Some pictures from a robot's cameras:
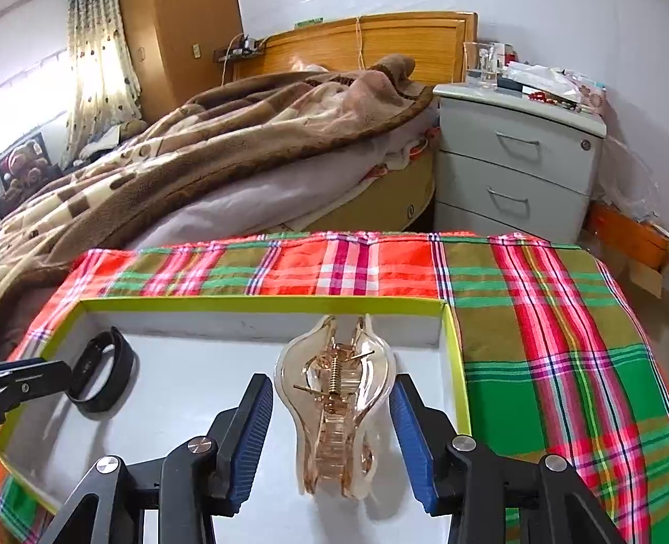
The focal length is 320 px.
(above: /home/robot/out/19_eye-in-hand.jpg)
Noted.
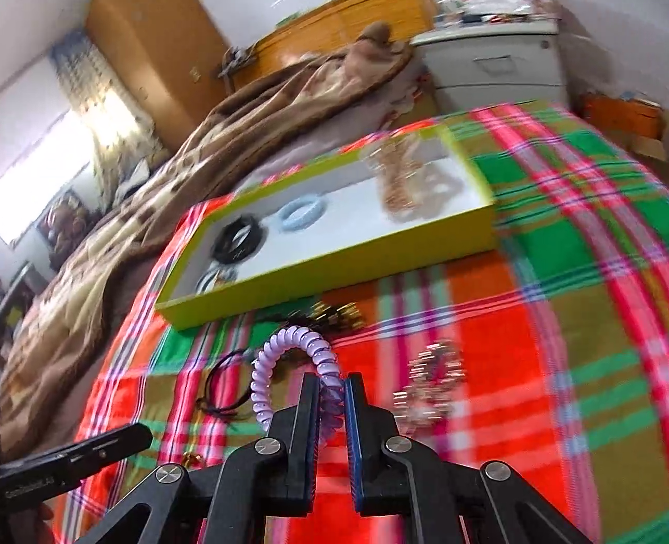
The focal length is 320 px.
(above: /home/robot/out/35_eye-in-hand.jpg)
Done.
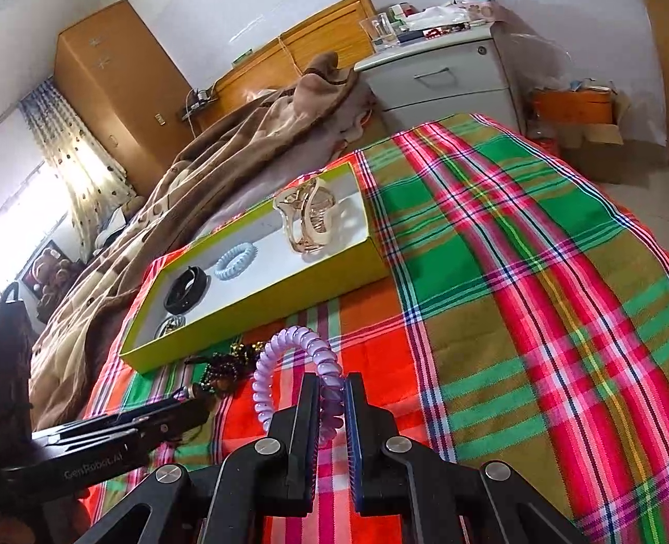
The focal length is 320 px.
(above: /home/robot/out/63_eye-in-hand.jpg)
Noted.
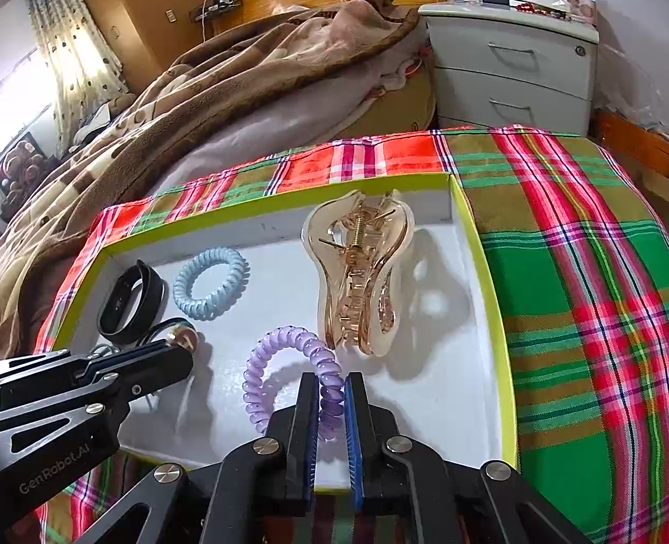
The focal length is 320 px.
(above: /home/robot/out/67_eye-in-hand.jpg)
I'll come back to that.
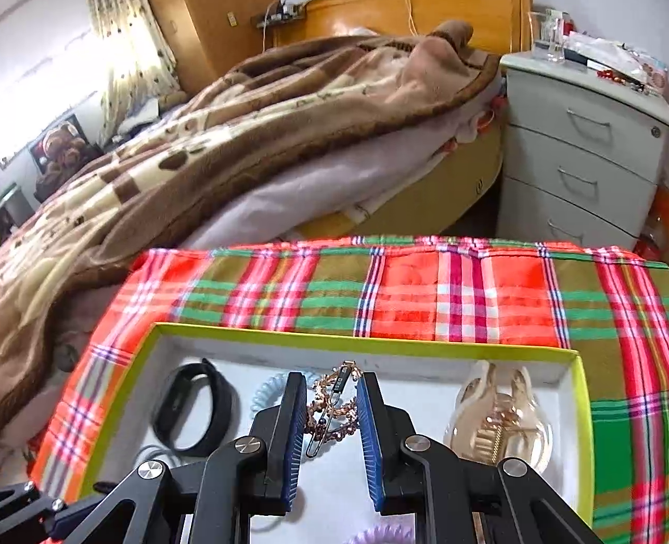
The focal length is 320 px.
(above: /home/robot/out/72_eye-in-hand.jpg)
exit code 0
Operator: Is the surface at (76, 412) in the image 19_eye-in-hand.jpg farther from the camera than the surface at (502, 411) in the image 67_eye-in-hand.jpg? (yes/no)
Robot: Yes
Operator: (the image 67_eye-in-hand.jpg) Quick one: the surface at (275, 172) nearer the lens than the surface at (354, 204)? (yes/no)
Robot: No
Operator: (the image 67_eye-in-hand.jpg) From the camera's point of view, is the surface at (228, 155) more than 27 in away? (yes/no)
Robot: No
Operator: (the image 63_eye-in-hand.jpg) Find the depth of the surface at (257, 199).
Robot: 25.8 in
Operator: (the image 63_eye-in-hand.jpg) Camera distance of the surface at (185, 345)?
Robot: 9.9 in
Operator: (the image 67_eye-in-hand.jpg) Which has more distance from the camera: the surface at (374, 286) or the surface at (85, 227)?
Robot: The surface at (85, 227)
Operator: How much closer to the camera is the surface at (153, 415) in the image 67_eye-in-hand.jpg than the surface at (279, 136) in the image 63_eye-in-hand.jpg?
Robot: 23.4 in
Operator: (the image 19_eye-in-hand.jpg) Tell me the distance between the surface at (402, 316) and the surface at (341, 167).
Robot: 17.8 in
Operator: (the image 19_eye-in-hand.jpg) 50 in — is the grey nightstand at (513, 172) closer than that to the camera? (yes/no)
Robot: Yes
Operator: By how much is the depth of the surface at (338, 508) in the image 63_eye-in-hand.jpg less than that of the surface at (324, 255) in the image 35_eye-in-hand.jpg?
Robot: 3.0 in
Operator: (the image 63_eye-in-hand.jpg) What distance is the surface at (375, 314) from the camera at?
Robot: 7.8 in
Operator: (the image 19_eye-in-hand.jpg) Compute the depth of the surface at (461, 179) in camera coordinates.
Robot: 28.4 in
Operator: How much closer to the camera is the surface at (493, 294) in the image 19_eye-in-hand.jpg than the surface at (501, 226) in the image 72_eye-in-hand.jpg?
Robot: 23.2 in
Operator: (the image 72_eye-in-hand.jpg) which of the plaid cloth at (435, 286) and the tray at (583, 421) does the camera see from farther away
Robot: The plaid cloth
